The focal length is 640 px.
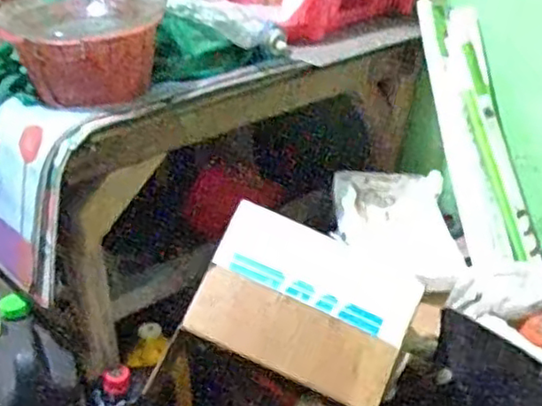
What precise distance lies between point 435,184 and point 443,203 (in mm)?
44

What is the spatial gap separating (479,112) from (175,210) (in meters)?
0.51

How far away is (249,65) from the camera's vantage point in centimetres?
93.3

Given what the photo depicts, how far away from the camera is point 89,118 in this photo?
0.78 metres

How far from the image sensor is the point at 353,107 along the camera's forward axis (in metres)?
1.12

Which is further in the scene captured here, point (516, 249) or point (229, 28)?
point (516, 249)

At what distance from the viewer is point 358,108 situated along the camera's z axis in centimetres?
112.9

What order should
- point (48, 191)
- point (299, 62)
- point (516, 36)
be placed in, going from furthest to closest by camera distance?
1. point (516, 36)
2. point (299, 62)
3. point (48, 191)

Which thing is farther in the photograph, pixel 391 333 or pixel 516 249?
pixel 516 249

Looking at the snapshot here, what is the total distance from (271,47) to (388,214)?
378 mm

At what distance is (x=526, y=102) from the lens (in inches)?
44.54

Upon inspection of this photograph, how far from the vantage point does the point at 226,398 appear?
3.395 ft

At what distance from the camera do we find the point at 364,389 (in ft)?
2.54

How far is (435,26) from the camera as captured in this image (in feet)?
3.48

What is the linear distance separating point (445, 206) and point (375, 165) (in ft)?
0.49

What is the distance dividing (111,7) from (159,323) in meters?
0.48

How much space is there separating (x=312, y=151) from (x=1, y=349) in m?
0.59

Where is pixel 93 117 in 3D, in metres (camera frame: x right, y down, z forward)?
(-0.213, -0.101, 0.775)

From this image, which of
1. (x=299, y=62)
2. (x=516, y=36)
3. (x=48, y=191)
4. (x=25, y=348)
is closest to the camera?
(x=48, y=191)

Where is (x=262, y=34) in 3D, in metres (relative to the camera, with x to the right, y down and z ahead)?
(-0.013, -0.235, 0.934)

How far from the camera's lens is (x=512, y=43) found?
1.12 metres

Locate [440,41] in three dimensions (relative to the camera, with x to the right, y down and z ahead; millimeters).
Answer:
(267, -253, 1060)
